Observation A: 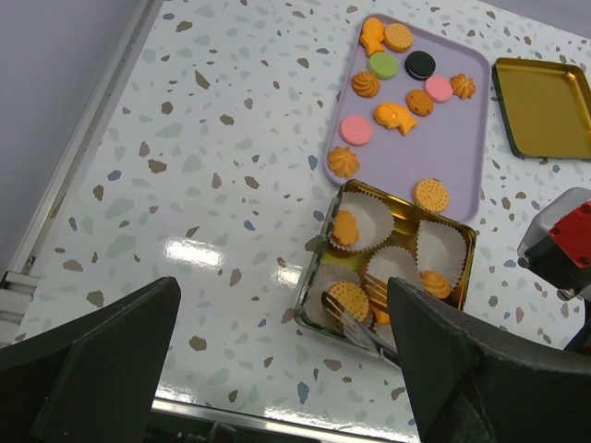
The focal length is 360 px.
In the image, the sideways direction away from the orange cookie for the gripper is left.
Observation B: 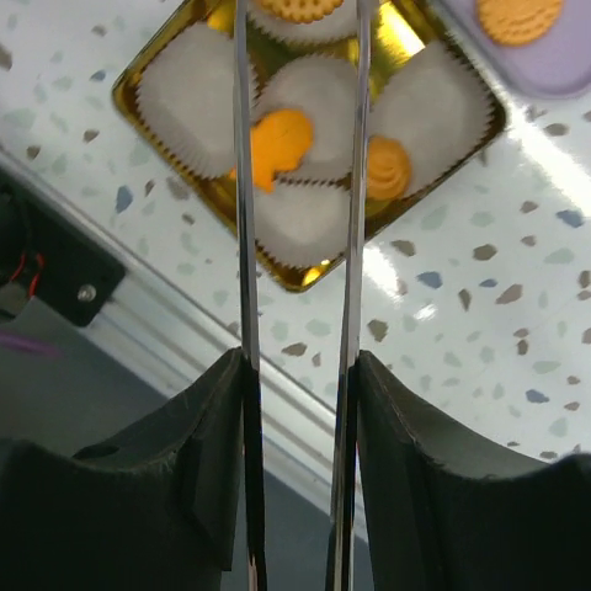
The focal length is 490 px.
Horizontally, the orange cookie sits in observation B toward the right.
